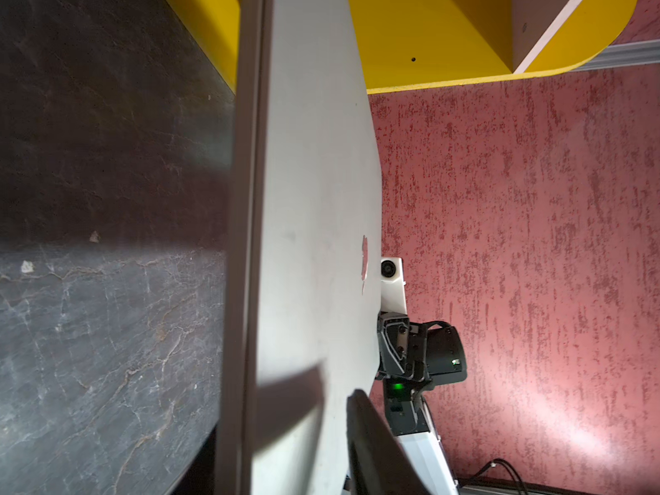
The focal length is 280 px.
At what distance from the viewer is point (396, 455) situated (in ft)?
0.224

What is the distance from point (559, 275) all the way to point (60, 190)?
98.4cm

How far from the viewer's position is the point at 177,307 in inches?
11.72

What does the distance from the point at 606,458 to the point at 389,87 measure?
0.953 metres

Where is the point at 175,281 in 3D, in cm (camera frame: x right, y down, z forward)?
(-17.0, 3.4, 29.1)

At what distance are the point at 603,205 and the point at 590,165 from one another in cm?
10.0

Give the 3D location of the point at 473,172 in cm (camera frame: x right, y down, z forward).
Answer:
(38.8, -19.3, 82.3)

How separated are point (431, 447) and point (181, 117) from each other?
1.734 ft

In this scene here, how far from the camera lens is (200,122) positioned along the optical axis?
1.111 ft

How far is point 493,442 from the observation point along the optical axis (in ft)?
2.550

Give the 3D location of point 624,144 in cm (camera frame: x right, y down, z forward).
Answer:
(73.3, -24.3, 79.2)

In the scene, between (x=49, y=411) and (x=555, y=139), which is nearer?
(x=49, y=411)

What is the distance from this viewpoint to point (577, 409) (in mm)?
764

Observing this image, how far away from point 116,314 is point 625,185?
1090 millimetres

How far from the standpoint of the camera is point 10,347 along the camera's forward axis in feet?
0.471

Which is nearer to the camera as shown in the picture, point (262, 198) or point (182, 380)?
point (262, 198)

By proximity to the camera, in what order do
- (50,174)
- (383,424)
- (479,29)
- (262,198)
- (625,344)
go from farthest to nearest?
(625,344), (479,29), (50,174), (383,424), (262,198)

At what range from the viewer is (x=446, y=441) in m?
0.788

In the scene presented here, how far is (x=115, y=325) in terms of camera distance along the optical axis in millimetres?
216

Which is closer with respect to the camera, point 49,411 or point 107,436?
point 49,411

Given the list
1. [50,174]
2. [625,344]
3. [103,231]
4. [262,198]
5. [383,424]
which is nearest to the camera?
[262,198]

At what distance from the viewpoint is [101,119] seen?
0.200 meters

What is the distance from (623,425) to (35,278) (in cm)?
112.5
